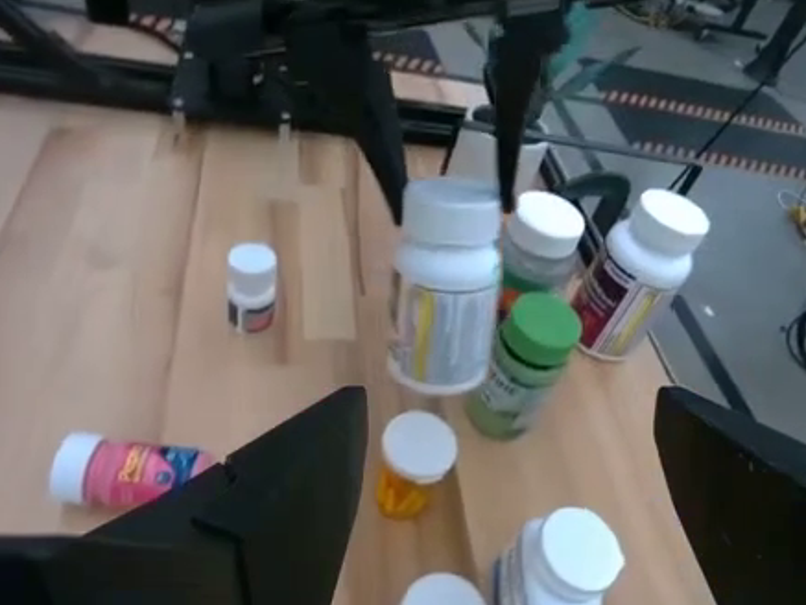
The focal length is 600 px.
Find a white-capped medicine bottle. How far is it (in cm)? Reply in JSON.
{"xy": [443, 301], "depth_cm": 26.0}
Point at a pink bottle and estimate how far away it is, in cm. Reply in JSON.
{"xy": [111, 474], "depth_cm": 32.7}
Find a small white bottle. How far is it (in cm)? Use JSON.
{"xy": [563, 561], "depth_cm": 26.5}
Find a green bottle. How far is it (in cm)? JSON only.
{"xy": [537, 336], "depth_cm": 34.0}
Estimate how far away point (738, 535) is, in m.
0.081
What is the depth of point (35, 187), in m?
0.506
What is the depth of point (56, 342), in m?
0.411
